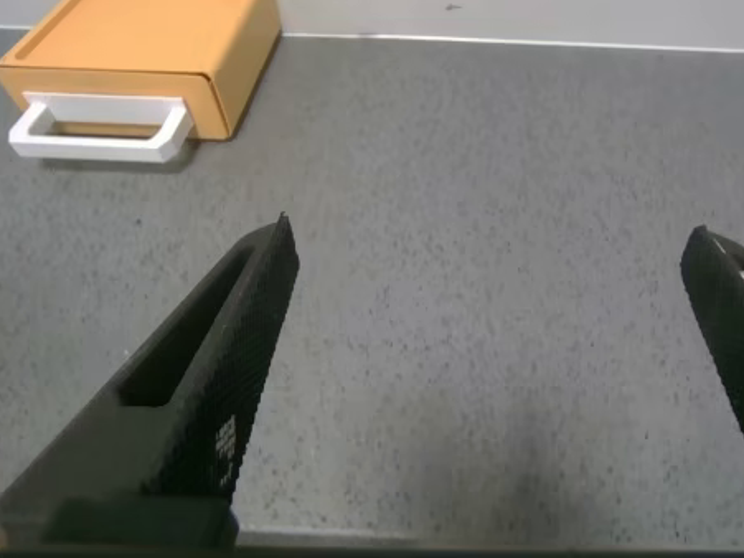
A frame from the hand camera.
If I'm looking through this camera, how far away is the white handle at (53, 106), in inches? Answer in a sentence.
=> Relative to the camera, the white handle at (53, 106) sits at a depth of 19.5 inches.
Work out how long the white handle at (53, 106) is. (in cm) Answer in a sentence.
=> The longest side of the white handle at (53, 106) is approximately 15.2 centimeters.
